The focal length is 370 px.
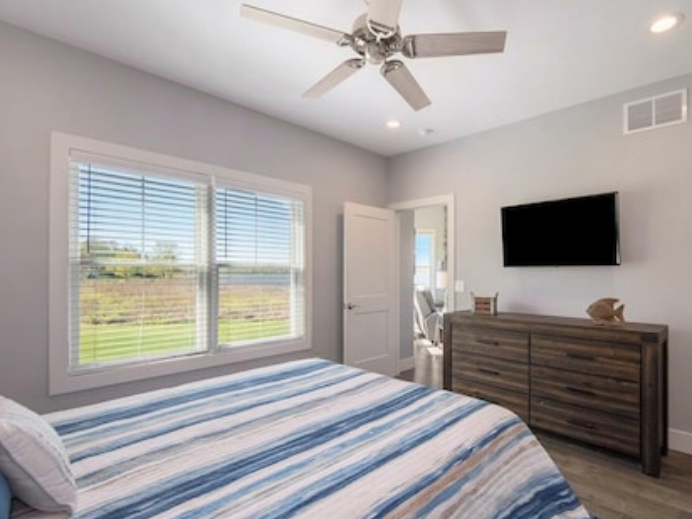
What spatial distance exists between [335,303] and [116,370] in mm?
1989

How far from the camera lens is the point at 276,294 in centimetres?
364

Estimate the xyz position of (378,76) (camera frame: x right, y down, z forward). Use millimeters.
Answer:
(275, -1320, 2687)

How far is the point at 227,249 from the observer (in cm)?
332

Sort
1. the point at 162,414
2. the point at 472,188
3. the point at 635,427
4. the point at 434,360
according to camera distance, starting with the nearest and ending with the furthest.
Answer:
the point at 162,414 → the point at 635,427 → the point at 472,188 → the point at 434,360

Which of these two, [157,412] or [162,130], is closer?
[157,412]

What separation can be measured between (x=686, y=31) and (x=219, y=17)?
9.05ft

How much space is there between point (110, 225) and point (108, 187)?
0.88 ft

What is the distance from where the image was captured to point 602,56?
2277mm

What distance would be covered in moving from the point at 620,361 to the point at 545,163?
1835mm

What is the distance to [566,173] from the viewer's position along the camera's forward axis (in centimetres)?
301

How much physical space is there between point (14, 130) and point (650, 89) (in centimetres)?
432

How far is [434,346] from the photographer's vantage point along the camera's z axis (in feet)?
20.0

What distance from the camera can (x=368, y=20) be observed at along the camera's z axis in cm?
167

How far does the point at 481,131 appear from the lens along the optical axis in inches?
144

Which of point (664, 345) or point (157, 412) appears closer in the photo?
point (157, 412)

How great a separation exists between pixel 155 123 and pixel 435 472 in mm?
3022

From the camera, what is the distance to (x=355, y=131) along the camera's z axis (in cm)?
385

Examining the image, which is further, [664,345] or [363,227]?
[363,227]

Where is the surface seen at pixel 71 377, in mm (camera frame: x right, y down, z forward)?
(-1709, 762, 2584)

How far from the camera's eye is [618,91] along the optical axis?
106 inches

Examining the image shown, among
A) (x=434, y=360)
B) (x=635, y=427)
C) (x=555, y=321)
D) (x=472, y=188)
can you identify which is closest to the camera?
(x=635, y=427)

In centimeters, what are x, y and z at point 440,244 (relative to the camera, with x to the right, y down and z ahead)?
(219, -32, 788)
